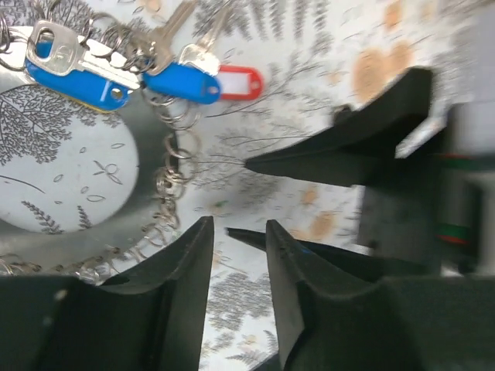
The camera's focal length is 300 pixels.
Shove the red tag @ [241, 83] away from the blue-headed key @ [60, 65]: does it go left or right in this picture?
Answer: Right
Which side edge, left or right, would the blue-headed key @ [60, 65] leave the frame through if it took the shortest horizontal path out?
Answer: Left
